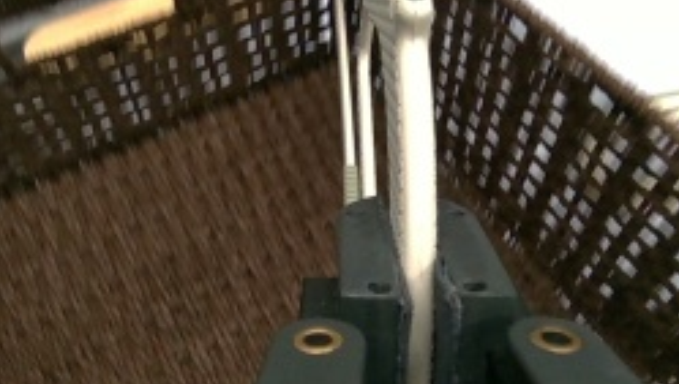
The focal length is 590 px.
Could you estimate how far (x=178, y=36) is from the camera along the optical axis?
306 mm

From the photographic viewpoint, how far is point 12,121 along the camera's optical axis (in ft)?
0.943

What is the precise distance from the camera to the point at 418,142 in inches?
3.54

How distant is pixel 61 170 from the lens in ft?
1.045

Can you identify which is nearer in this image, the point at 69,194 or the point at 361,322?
the point at 361,322

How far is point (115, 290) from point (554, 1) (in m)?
0.338

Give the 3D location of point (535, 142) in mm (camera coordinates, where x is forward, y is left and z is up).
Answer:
(240, -79, 20)

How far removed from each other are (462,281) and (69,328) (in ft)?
0.777

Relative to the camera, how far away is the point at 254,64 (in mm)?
344

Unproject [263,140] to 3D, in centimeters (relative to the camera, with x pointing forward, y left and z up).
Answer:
(33.0, 4.2, 2.9)

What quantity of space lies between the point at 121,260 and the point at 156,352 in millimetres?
53

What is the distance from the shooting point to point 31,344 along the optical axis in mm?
262

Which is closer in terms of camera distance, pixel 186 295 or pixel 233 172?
pixel 186 295

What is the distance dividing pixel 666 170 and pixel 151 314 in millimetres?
217

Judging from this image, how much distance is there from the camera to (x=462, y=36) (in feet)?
0.825

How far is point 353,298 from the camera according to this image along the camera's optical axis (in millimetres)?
81

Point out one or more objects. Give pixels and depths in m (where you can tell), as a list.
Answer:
- basket (99, 254): 0.289 m
- hanger (402, 118)

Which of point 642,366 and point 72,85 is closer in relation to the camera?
point 642,366
